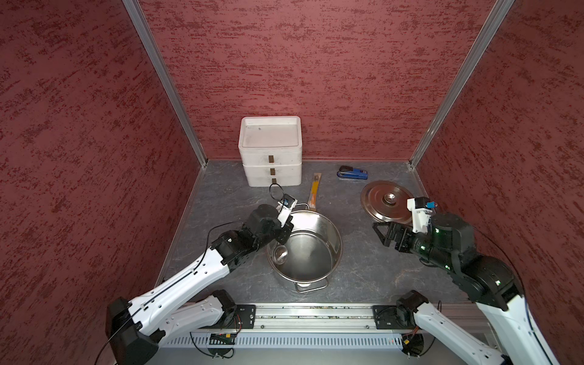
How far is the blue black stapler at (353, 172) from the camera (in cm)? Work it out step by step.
True size ≈ 15.1 cm
Opposite edges: (338, 171), (368, 173)
Size in pixels = √((368 - 338)² + (173 - 171)²) = 30 px
Focal length ≈ 220 px
Distance = focal length × true size / size in pixels = 220 × 15.1 / 30 = 110.7 cm
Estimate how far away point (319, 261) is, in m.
0.899
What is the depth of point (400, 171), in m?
1.196
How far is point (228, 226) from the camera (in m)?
0.980
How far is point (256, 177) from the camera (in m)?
1.065
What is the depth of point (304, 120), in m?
1.053
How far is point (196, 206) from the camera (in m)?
1.044
